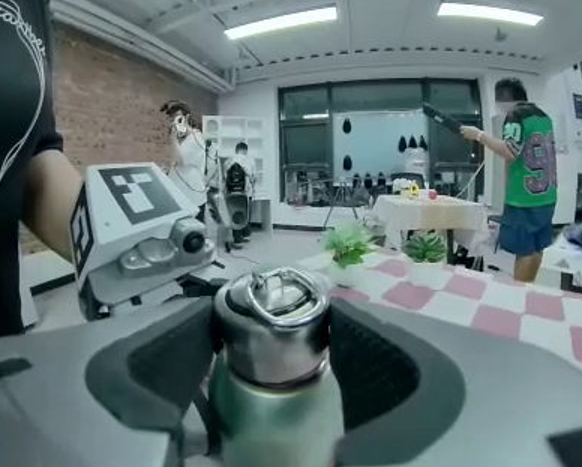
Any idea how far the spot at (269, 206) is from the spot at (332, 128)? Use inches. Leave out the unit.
67.2
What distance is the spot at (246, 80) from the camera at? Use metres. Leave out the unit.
3.248
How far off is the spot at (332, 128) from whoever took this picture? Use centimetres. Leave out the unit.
351.6
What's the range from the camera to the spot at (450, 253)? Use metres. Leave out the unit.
1.709
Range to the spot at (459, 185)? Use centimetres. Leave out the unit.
320.9
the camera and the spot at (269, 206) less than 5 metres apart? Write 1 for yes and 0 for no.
1
